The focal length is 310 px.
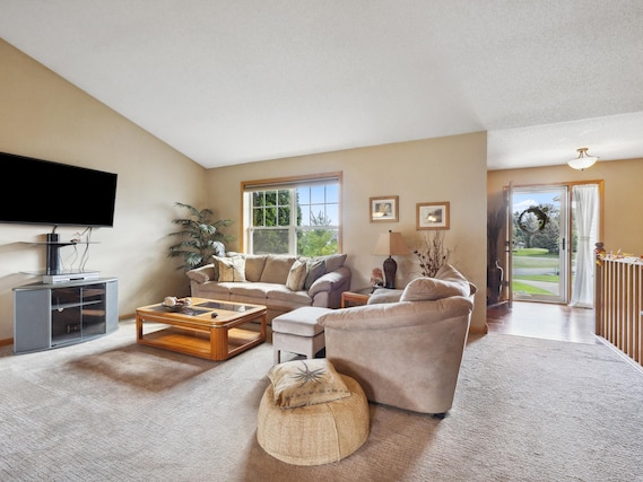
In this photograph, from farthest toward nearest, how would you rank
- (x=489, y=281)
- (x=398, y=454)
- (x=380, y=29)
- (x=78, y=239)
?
1. (x=489, y=281)
2. (x=78, y=239)
3. (x=380, y=29)
4. (x=398, y=454)

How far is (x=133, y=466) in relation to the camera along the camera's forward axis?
4.99ft

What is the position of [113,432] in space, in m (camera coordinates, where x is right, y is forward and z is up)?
(-1.19, 1.78, -1.10)

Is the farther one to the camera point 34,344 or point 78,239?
point 78,239

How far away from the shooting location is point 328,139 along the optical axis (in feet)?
14.2

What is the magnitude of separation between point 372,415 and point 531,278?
5.23 meters

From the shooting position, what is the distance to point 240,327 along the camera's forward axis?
12.7ft

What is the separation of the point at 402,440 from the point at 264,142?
407 cm

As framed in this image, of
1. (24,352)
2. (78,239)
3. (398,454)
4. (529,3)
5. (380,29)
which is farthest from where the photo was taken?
(78,239)

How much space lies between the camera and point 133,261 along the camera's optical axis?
176 inches

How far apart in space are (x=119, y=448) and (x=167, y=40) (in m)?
3.34

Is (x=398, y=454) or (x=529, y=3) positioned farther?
(x=529, y=3)

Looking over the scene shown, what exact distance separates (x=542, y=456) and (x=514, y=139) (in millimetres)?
3718

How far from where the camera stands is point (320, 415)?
5.03 ft

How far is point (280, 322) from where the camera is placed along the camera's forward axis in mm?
2591

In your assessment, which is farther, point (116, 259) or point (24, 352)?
point (116, 259)

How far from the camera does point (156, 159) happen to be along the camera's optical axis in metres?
4.78

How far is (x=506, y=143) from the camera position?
417 centimetres

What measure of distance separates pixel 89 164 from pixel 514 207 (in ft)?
22.3

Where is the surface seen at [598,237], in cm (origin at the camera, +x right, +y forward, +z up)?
(458, 501, 6)

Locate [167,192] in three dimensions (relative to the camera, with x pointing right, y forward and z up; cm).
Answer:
(-246, 497, 78)

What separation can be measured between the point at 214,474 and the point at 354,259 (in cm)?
331

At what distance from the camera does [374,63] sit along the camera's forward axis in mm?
2890
